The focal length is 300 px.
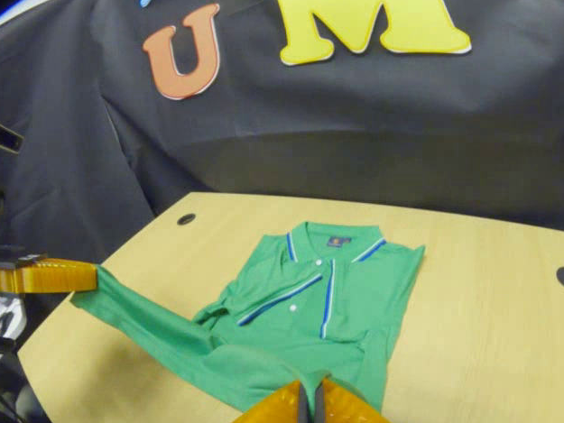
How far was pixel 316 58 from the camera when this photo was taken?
47.7 cm

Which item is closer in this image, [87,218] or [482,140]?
[482,140]

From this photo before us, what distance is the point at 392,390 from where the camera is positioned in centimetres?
23.6

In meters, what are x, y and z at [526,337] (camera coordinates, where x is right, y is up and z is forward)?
(0.303, -0.162, 0.226)

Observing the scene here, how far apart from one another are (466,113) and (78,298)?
0.613 meters

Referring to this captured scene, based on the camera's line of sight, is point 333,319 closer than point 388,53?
Yes

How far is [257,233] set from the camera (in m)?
0.597

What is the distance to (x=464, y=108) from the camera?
1.245ft

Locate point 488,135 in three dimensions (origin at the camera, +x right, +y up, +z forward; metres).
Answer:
(0.334, 0.163, 0.378)

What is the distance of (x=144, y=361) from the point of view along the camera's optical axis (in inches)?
13.59

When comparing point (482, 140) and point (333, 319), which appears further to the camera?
point (482, 140)

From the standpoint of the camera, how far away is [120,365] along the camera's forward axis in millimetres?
342

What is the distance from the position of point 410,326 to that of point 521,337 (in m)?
0.156

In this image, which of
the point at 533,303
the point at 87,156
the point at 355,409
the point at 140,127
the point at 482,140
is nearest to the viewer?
the point at 355,409

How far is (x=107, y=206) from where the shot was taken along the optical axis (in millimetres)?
840

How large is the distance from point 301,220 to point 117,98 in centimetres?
79.3

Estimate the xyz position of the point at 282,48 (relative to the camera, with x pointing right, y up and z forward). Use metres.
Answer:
(-0.010, 0.381, 0.499)

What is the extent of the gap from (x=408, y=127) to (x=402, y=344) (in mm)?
399

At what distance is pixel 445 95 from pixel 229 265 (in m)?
0.511

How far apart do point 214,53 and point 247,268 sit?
1.843ft

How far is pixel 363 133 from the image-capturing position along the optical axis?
1.691 ft

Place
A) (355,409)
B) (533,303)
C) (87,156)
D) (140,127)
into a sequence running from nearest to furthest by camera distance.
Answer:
(355,409), (533,303), (87,156), (140,127)

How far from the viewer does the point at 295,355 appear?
12.16 inches
